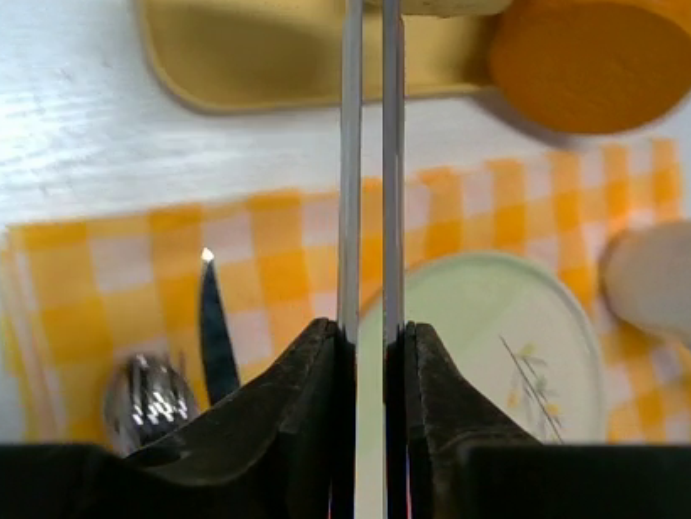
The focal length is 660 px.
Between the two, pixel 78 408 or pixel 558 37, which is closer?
pixel 78 408

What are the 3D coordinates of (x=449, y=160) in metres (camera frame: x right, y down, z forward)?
(0.063, -0.059, 0.394)

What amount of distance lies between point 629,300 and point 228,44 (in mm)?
296

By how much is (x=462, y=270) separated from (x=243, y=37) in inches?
6.93

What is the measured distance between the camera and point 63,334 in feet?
0.982

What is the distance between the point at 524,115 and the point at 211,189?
0.191 metres

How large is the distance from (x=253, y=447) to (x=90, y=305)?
0.808 ft

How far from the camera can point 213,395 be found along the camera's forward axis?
0.332 metres

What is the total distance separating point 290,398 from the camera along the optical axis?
0.098 meters

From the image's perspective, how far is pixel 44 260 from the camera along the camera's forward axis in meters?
0.292

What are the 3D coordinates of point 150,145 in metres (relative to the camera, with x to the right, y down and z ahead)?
(-0.092, -0.054, 0.321)

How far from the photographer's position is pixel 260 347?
1.124 ft

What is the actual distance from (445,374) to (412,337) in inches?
0.89

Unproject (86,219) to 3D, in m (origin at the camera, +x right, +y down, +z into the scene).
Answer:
(-0.113, -0.017, 0.298)

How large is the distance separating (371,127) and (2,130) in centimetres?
16.5

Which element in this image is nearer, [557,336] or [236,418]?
[236,418]

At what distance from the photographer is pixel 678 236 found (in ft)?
1.316

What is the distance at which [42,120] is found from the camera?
30.1 cm

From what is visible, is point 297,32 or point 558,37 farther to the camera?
point 297,32

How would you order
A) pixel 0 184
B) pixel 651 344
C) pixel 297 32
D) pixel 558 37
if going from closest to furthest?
pixel 0 184, pixel 558 37, pixel 297 32, pixel 651 344

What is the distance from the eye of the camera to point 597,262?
1.448 feet

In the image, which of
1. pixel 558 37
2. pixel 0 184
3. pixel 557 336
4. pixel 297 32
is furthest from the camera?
pixel 557 336

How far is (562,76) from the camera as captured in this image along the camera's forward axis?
353mm
